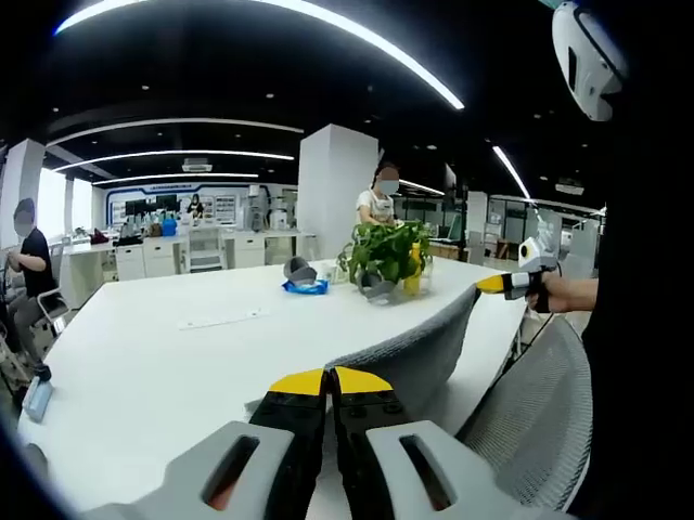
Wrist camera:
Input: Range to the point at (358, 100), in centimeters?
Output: 273.7 centimeters.
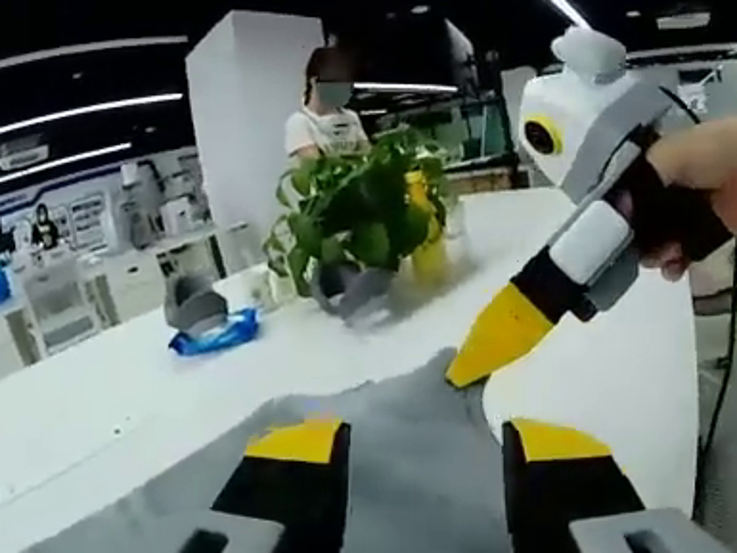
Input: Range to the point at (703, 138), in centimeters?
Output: 13.2 centimeters.
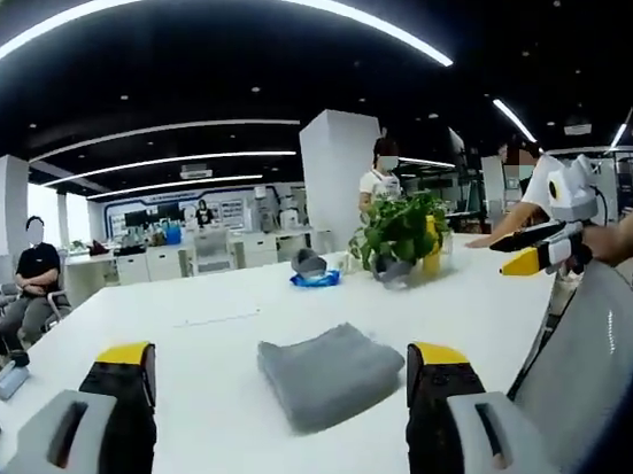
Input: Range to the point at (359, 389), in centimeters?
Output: 26.4 centimeters.
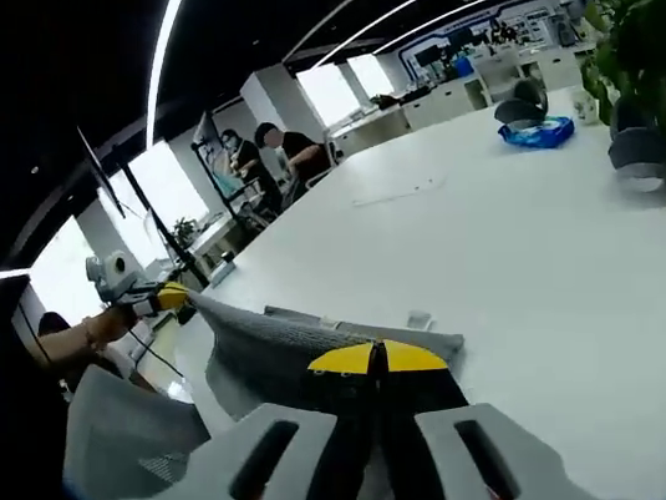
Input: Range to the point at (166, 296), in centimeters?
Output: 32.4 centimeters.
